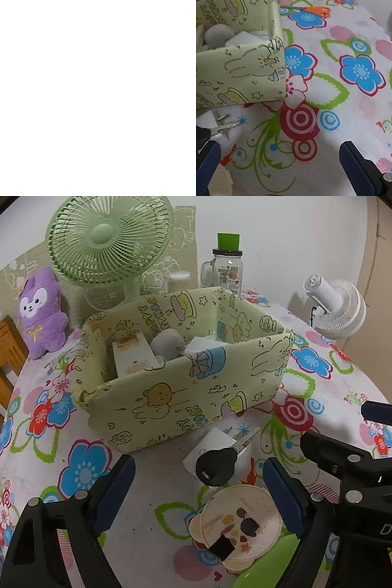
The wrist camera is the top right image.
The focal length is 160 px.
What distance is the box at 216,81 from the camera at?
The camera is 158 mm from the box at 216,81.
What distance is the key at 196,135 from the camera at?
The camera is 158 mm from the key at 196,135.
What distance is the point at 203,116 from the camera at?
The camera is 178 mm from the point at 203,116.
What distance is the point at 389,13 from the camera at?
The camera is 589 mm from the point at 389,13.
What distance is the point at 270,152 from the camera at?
The camera is 182 mm from the point at 270,152.
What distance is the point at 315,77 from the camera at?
The camera is 240 mm from the point at 315,77.
